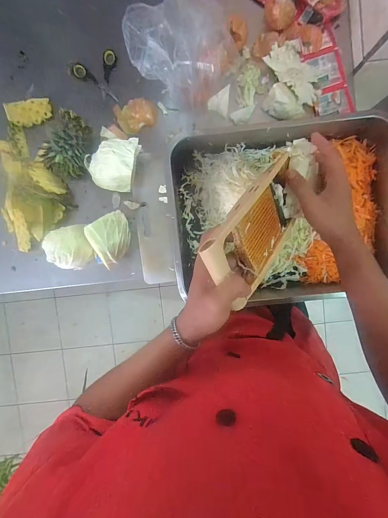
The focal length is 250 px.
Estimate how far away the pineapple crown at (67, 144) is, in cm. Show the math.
Opposite edges: (81, 117), (54, 173)
True span across the line of sight ≈ 13.0 cm
Span in pixels = √((81 - 54)² + (173 - 117)²) = 62 px
Depth = focal length × true span / span in pixels = 250 × 13.0 / 62 = 52.4 cm
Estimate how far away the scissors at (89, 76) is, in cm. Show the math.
Opposite edges: (105, 50), (105, 98)
True span across the line of sight ≈ 10.4 cm
Span in pixels = 98 - 50 = 48 px
Depth = focal length × true span / span in pixels = 250 × 10.4 / 48 = 54.2 cm
